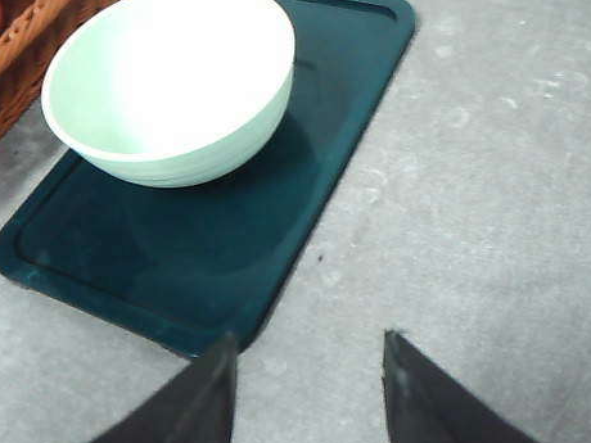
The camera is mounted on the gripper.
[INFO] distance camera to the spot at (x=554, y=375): 24.7 cm
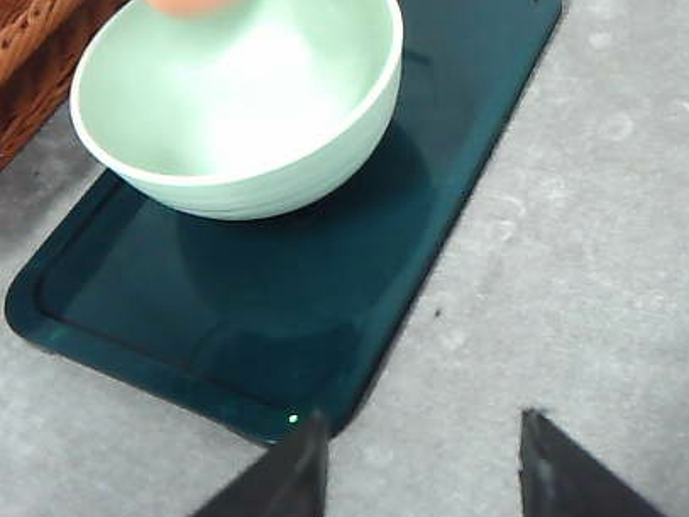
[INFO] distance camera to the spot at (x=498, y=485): 25.3 cm
